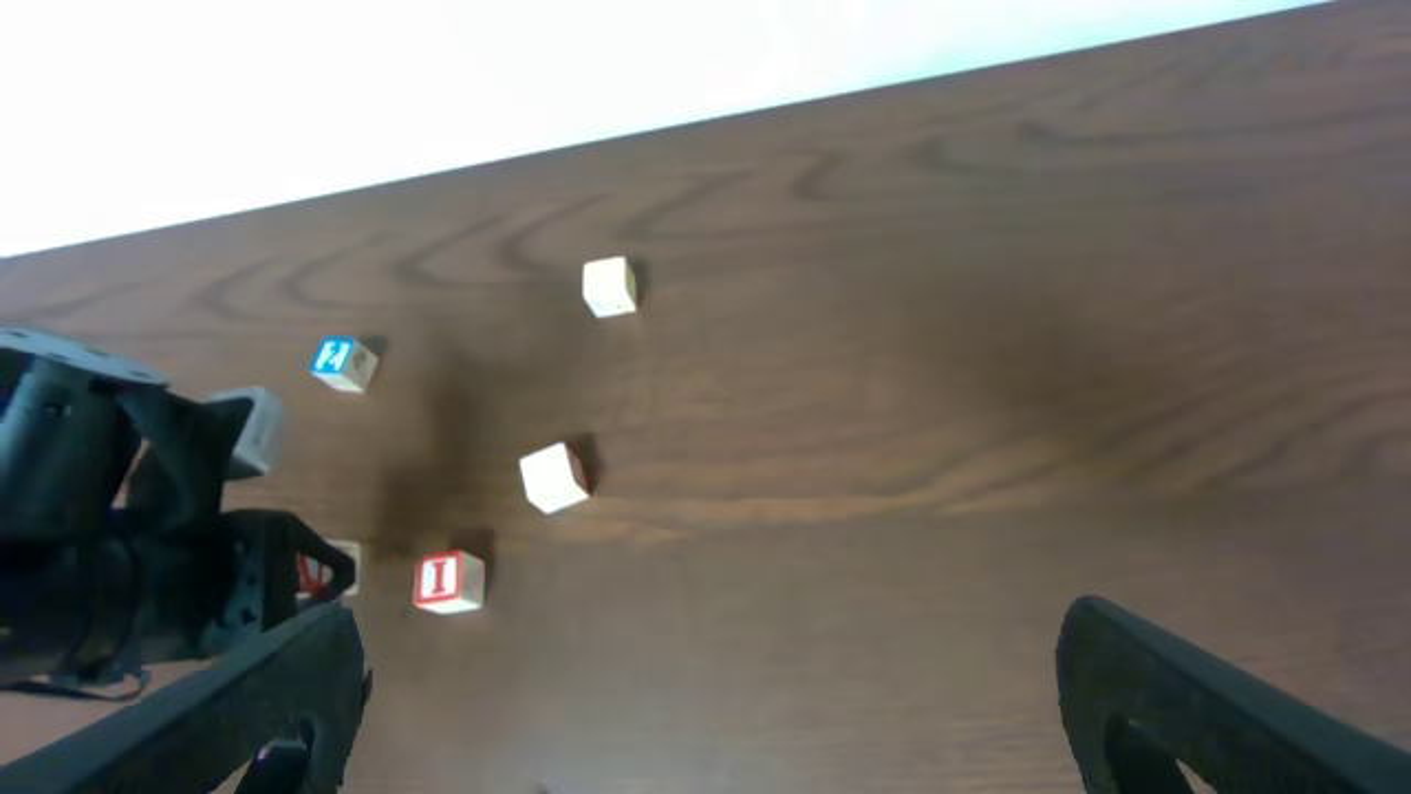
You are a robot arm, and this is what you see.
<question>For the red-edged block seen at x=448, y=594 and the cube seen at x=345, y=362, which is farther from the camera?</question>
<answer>the cube</answer>
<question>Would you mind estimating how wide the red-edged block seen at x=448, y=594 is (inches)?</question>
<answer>about 1.6 in</answer>
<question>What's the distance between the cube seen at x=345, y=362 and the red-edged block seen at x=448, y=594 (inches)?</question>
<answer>about 8.1 in</answer>
